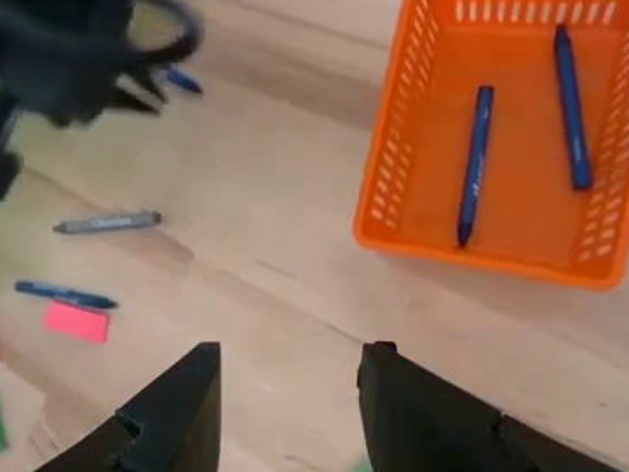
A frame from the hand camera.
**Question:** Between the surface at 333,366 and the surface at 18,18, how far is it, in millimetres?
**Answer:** Roughly 235 millimetres

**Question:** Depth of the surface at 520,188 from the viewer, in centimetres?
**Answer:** Roughly 31.3 centimetres

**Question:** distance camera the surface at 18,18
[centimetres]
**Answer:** Roughly 22.7 centimetres

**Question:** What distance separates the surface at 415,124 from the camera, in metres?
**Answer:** Roughly 0.321 metres

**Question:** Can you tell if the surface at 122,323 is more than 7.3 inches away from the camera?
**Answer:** Yes

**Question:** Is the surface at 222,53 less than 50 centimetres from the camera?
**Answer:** Yes

